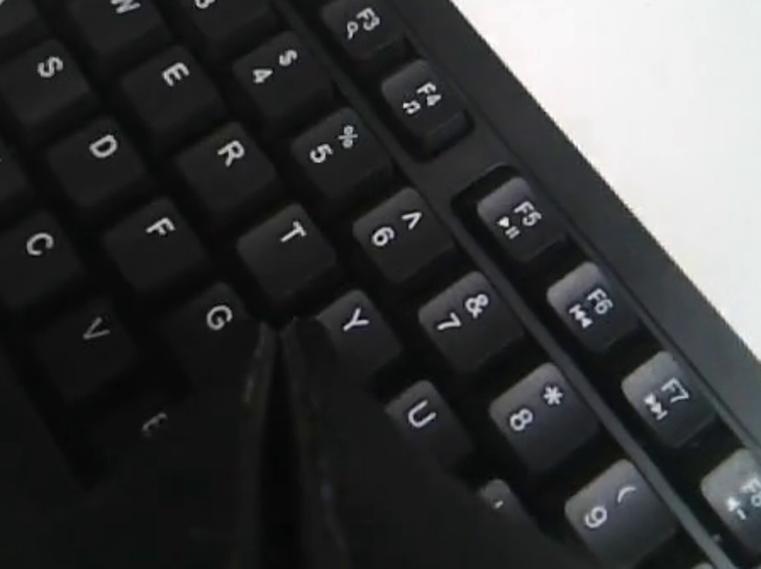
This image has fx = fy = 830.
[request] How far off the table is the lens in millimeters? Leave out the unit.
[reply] 165
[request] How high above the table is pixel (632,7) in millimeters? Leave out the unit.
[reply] 0
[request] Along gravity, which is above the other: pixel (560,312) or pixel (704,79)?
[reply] pixel (560,312)
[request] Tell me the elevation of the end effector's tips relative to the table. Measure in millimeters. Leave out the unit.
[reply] 40
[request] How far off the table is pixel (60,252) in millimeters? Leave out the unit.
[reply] 20
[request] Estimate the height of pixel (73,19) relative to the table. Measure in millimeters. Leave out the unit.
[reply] 20
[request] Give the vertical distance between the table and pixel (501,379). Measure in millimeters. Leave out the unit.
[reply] 20
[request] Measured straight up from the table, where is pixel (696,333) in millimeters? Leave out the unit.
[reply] 19
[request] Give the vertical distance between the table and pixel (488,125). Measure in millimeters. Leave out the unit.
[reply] 19
